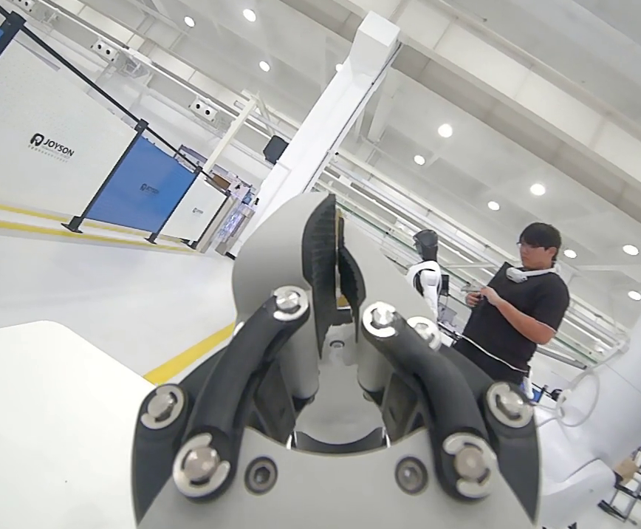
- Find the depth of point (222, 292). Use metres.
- 4.47 m
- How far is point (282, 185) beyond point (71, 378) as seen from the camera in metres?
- 4.15 m
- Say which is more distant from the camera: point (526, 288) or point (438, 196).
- point (438, 196)
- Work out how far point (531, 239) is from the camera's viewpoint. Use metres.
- 1.71 m
